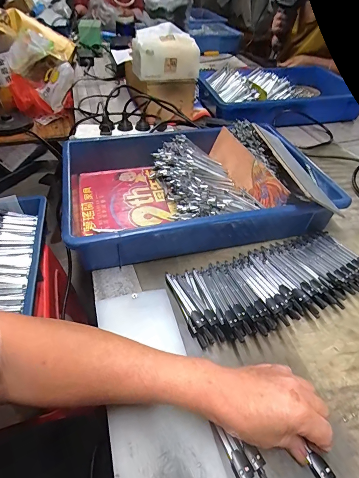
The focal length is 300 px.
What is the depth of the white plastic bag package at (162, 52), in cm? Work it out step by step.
Opposite edges: (131, 52), (200, 52)
Real size ≈ 16.2 cm
Size in the image = 200 − 131 = 69 px
Depth = focal length × real size ÷ size in the image = 300 × 16.2 ÷ 69 = 70.4 cm
